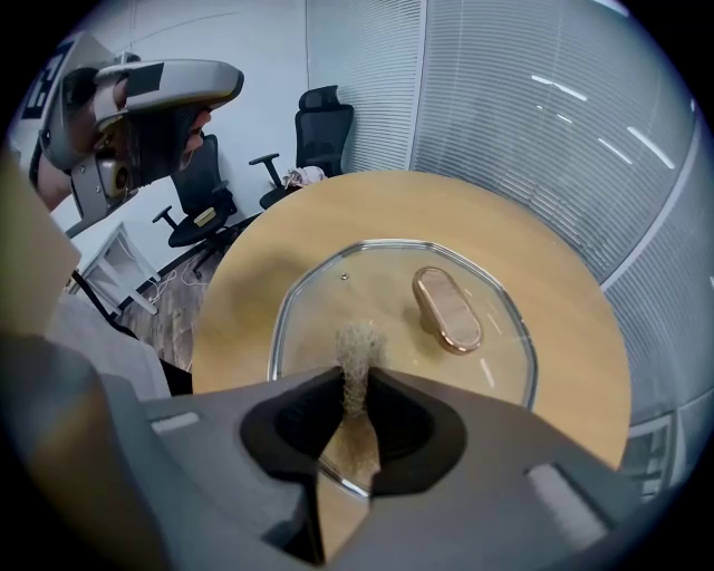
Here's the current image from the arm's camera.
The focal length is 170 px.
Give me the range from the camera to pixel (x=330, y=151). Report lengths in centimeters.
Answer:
99.6 cm
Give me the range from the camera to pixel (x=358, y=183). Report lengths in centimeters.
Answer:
45.1 cm
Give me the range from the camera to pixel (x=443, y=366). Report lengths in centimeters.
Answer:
14.7 cm
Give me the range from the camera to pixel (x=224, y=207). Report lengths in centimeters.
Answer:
101.8 cm
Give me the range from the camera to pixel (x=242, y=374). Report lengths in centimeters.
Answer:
13.8 cm
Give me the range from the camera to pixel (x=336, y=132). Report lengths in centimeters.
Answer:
90.2 cm
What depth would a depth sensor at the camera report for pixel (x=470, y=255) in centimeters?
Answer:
25.5 cm
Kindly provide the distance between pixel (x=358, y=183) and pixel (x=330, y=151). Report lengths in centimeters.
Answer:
86.5 cm
